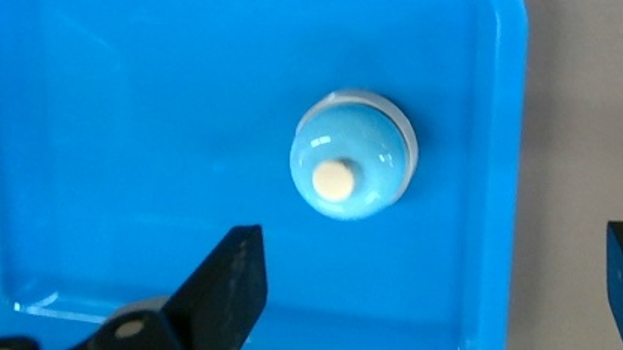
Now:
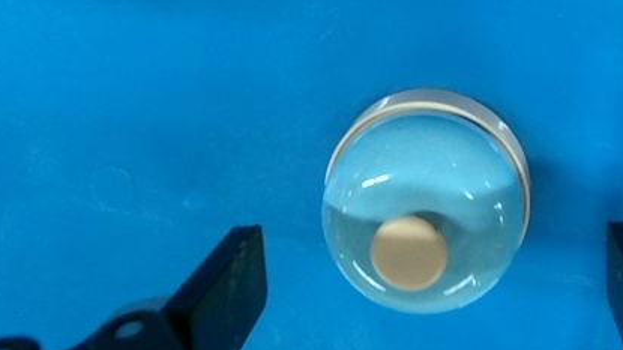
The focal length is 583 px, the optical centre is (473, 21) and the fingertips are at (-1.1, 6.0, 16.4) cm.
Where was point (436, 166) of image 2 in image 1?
[350, 132]
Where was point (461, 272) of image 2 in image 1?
[365, 191]
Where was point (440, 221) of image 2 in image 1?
[350, 162]
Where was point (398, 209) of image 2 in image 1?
[328, 157]
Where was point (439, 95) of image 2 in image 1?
[356, 92]
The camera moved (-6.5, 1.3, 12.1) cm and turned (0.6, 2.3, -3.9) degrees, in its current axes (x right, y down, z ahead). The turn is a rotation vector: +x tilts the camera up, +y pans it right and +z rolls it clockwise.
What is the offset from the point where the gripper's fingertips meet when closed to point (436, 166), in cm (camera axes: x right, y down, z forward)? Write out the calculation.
In image 1: (350, 132)
Lens distortion: small
Corrected for the turn = (350, 132) rotated by (-0.6, -2.3, 3.9) degrees = (317, 130)
Parallax in x = 317 - 436 = -119 px
Pixels from centre = 317 - 473 = -156 px
Depth = (focal length * move right - pixels from centre * move ahead) / parallax = (583 * (-6.5) - (-156) * 12.1) / (-119) = (-3789.5 - (-1887.6)) / (-119) = -1901.9 / (-119) = 16.0 cm
Right of the camera = (x - centre x) * depth / focal length = (436 - 473) * 16.0 / 583 = -1.0 cm
Down from the camera = (y - centre y) * depth / focal length = (166 - 21) * 16.0 / 583 = 4.0 cm
From the fingertips = (right, down, depth) - fingertips = (-1.0, 4.0, 16.0) - (-1.1, 6.0, 16.4) = (0.1, -2.0, -0.4) cm
Between the fingers? no
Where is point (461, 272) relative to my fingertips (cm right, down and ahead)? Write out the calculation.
In image 1: (365, 191)
Lens distortion: small
Corrected for the turn = (365, 191) rotated by (-0.6, -2.3, 3.9) degrees = (329, 191)
Parallax in x = 329 - 461 = -132 px
Pixels from centre = 329 - 473 = -144 px
Depth = (focal length * move right - pixels from centre * move ahead) / parallax = (583 * (-6.5) - (-144) * 12.1) / (-132) = (-3789.5 - (-1742.4)) / (-132) = -2047.1 / (-132) = 15.5 cm
Right of the camera = (x - centre x) * depth / focal length = (461 - 473) * 15.5 / 583 = -0.3 cm
Down from the camera = (y - centre y) * depth / focal length = (272 - 21) * 15.5 / 583 = 6.7 cm
From the fingertips = (right, down, depth) - fingertips = (-0.3, 6.7, 15.5) - (-1.1, 6.0, 16.4) = (0.8, 0.7, -0.9) cm
Between the fingers? yes
